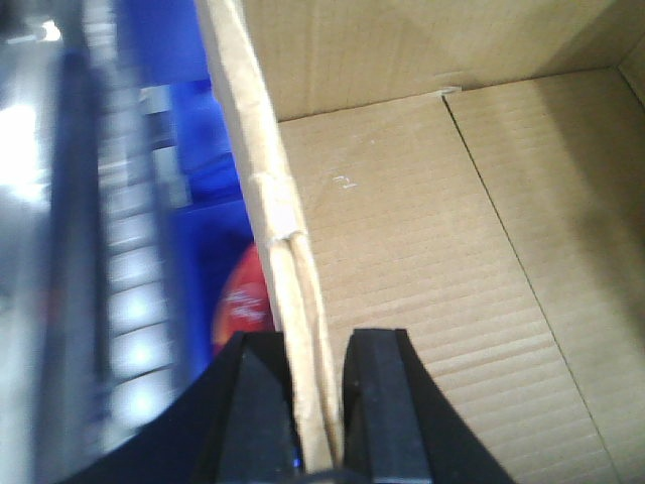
> Is the open box at [403, 252] less than 8in out from the lens?
A. No
B. Yes
A
> Along the viewing direction, how far away is the spot at [623, 382]?
A. 3.8in
B. 11.3in
C. 6.5in
B
> what is distance of the spot at [442, 361] to the camera
A. 21.7in
B. 11.3in
B
> If I'm looking through this camera, how far away is the spot at [409, 108]?
A. 7.1in
B. 14.0in
B
> The spot at [58, 221] — depth?
A. 14.9in
B. 58.0in
C. 29.4in
A
